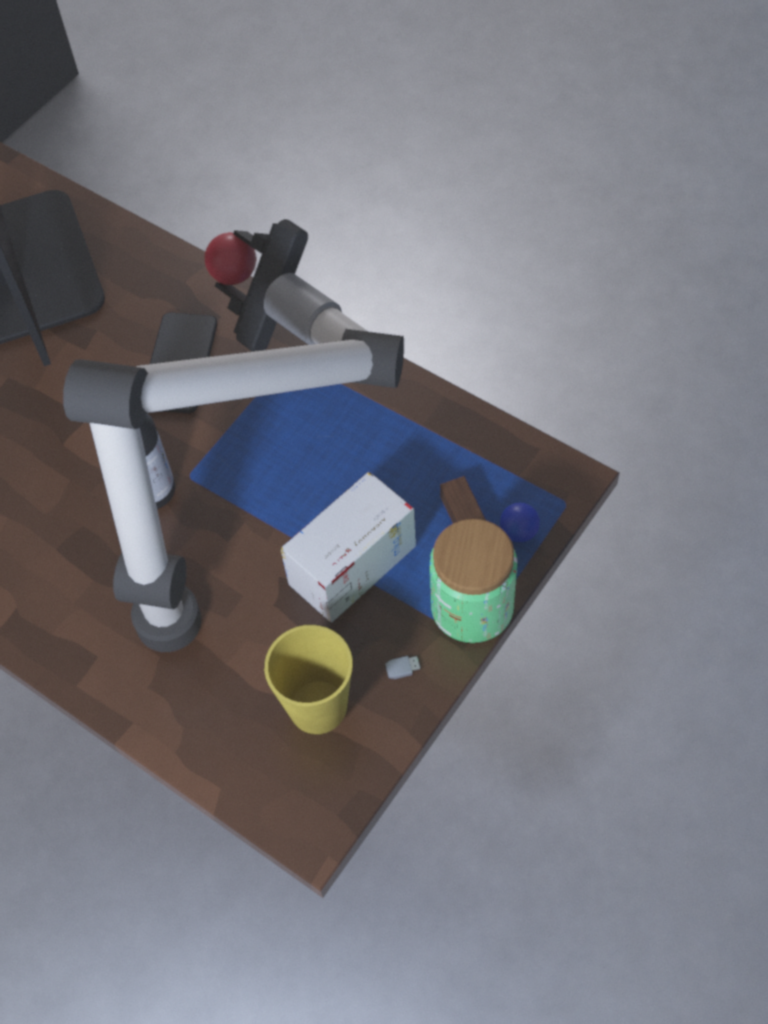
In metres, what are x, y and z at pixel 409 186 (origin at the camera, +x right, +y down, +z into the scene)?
(0.050, -0.634, 2.590)

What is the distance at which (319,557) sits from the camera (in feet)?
4.456

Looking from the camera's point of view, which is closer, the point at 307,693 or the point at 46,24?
the point at 307,693

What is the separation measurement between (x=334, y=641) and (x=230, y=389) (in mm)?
271

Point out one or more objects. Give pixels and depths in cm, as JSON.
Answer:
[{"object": "jar", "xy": [473, 580], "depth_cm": 129.3}, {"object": "ball", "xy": [229, 259], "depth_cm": 142.1}]

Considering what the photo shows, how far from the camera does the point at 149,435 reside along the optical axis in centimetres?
139.6

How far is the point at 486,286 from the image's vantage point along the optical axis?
2.454 m

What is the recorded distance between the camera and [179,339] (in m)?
1.605

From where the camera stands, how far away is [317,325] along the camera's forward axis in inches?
53.20

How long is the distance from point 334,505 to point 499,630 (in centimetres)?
21.6

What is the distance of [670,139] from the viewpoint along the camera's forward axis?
2.621 m

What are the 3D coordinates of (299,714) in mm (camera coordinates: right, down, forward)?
(-82, 196, 1286)

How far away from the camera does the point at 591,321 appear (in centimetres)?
240.1

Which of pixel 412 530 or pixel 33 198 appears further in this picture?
pixel 33 198

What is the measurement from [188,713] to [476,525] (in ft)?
1.163

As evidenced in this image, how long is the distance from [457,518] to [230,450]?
283 millimetres

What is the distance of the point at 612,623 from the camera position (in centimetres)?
209.7

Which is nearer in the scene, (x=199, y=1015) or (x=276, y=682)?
(x=276, y=682)
